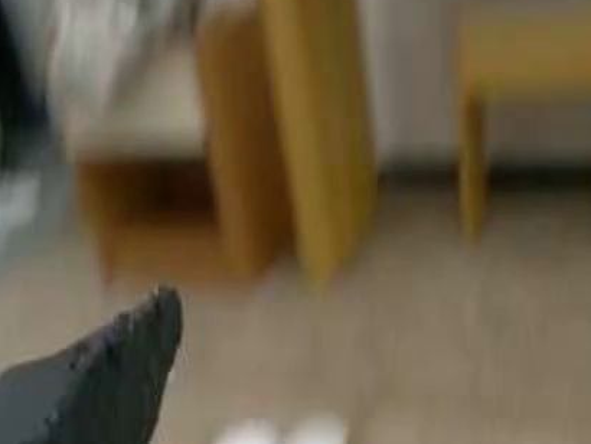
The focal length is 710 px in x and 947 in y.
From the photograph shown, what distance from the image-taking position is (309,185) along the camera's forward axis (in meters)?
1.480

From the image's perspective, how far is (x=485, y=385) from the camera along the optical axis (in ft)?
3.814

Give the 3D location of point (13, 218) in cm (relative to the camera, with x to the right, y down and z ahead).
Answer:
(-82.1, 0.0, 226.2)

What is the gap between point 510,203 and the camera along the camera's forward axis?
1.650m

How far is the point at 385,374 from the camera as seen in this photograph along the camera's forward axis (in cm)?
125.1

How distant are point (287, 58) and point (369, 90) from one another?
39.1 centimetres

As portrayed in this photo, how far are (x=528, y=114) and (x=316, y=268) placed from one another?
59.2 centimetres

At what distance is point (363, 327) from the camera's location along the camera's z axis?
54.43 inches

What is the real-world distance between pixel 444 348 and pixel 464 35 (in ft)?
1.574

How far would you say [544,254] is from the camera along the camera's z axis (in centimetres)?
143.5

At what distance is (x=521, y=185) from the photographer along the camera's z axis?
170.6 cm

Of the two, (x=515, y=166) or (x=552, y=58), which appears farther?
(x=515, y=166)

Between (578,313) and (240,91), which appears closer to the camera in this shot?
(578,313)

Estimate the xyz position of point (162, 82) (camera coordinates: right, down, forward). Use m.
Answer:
(-0.254, -0.203, 1.479)

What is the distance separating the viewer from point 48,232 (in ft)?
6.990

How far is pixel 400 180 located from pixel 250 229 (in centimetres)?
47.5

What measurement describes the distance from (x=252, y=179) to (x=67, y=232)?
735mm

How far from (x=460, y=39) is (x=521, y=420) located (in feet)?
2.021

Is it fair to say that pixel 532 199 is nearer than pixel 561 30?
No

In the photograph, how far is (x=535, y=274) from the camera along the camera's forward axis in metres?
1.384

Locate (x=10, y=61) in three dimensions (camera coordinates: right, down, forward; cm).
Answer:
(-98.8, -41.7, 274.5)
